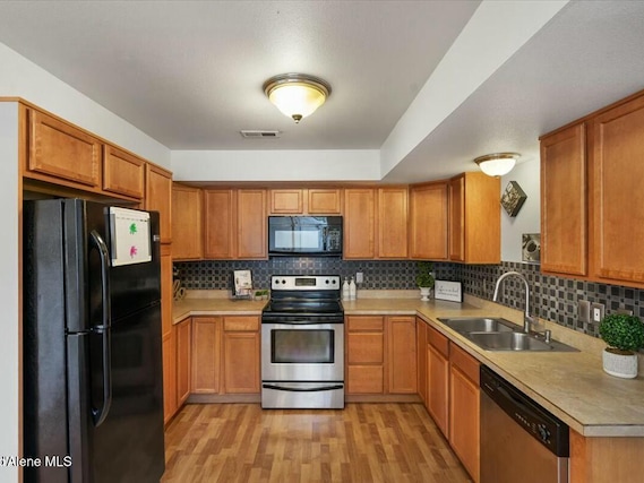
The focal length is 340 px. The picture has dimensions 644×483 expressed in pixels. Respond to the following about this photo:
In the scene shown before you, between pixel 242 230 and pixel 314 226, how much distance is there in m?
0.76

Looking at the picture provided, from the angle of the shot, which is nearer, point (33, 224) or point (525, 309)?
point (33, 224)

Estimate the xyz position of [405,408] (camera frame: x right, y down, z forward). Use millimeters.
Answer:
(770, 1547, 3148)

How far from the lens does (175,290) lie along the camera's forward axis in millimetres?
3665

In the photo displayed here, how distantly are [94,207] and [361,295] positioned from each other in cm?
287

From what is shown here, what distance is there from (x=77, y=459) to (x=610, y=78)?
2.58 metres

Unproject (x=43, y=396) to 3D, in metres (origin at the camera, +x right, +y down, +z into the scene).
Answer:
(-1.17, 0.65, 1.41)

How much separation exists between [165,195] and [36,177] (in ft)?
4.10

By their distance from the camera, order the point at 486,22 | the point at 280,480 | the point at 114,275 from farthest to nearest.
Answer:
1. the point at 280,480
2. the point at 114,275
3. the point at 486,22

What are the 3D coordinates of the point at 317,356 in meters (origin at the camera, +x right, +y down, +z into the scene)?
(-0.04, 1.07, 3.15)

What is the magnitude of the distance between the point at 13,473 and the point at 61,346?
0.52 meters

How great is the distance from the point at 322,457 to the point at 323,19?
2.64 metres

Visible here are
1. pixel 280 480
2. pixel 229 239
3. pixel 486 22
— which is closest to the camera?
pixel 486 22

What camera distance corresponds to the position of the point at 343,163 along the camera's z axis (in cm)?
333

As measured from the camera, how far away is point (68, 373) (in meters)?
1.41

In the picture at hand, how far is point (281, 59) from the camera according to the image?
5.48 ft

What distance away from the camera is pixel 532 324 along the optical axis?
2384mm

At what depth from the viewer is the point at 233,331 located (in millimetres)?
3213

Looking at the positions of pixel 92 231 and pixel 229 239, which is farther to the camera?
pixel 229 239

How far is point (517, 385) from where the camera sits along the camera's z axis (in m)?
1.57

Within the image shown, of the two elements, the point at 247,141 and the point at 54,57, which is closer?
the point at 54,57

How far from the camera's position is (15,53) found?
1.61 m

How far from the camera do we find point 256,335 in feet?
10.5
